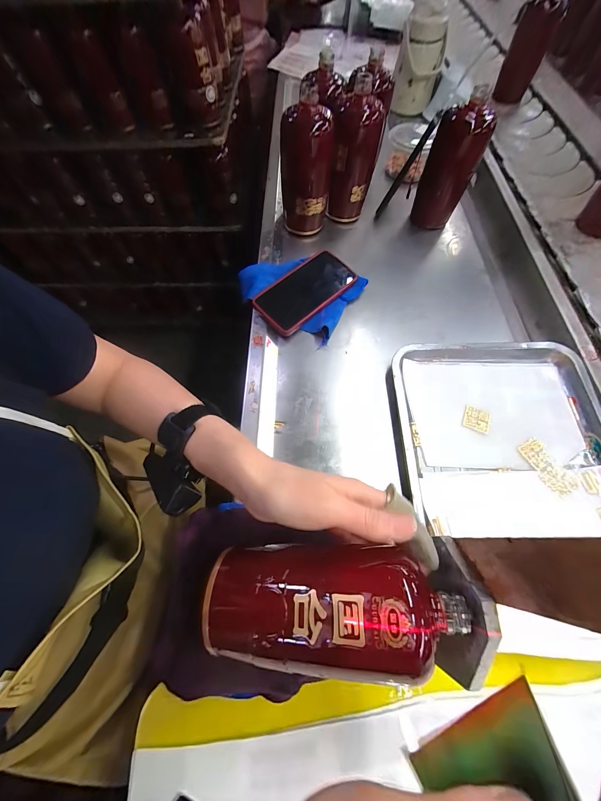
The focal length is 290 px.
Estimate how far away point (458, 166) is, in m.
0.485
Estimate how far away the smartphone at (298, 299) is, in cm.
45.9
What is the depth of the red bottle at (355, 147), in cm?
52.2
